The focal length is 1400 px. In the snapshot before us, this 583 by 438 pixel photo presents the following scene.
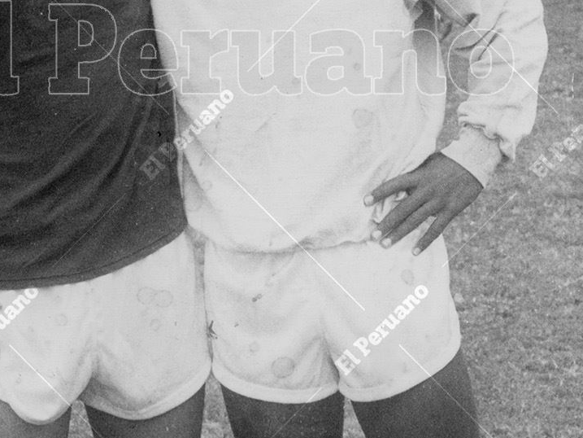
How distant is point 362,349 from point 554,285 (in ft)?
4.00

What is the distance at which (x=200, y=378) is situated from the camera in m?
2.47

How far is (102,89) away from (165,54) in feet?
0.47

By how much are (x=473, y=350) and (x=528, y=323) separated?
16cm

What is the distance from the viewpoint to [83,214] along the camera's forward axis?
2.31 meters

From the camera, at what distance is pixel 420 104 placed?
249 centimetres

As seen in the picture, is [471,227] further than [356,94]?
Yes

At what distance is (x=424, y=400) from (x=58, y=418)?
62 cm

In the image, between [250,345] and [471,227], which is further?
[471,227]

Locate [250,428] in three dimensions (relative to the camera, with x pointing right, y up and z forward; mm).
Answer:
(-71, -363, 2457)

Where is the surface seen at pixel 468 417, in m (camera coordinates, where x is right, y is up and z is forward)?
(0.30, -0.34, 2.46)

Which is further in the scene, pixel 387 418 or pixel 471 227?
pixel 471 227

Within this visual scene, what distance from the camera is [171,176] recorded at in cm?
242

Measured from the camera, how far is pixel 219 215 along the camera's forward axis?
241 centimetres

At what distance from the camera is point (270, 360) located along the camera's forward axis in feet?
7.92

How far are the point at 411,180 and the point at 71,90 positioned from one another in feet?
1.97

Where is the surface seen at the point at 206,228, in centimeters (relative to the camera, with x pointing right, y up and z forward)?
(-15, -2, 243)

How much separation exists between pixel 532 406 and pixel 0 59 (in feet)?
5.81

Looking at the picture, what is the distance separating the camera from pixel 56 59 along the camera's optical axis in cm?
227

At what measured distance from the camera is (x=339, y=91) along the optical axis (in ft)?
7.78

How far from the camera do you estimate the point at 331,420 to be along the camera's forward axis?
2.48 metres
